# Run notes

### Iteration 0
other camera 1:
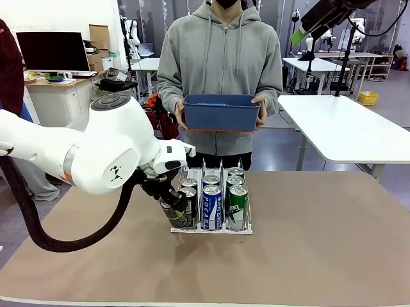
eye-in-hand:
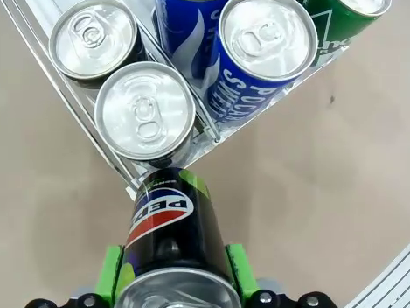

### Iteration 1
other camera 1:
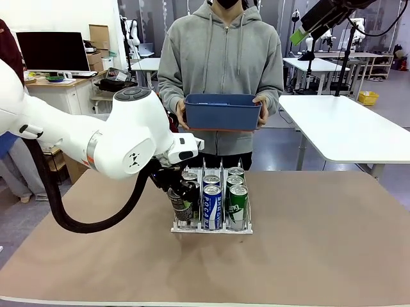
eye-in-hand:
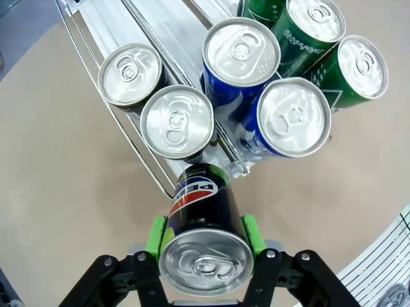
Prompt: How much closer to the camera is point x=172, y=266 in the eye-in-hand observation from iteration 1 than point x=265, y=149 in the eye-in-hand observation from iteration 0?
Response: 182mm

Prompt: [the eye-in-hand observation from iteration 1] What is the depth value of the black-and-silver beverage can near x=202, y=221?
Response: 112mm

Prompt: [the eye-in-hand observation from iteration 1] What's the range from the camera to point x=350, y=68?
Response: 138mm

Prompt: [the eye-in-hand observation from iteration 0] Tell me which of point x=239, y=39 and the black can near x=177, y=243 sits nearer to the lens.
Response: The black can near x=177, y=243

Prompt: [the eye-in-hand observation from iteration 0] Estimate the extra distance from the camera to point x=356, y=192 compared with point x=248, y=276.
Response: 174mm

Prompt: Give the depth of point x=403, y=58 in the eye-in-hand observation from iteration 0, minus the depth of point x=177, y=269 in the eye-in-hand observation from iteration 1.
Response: 200mm

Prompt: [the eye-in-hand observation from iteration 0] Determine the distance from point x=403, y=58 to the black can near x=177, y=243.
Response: 346mm

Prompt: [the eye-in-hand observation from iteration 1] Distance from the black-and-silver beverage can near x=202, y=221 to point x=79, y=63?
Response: 307mm

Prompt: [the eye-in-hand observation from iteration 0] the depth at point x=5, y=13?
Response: 282mm

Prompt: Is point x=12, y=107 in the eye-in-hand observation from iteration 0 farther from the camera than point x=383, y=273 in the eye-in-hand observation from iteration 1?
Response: Nope

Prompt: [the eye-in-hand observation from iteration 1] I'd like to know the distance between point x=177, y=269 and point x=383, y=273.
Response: 609mm

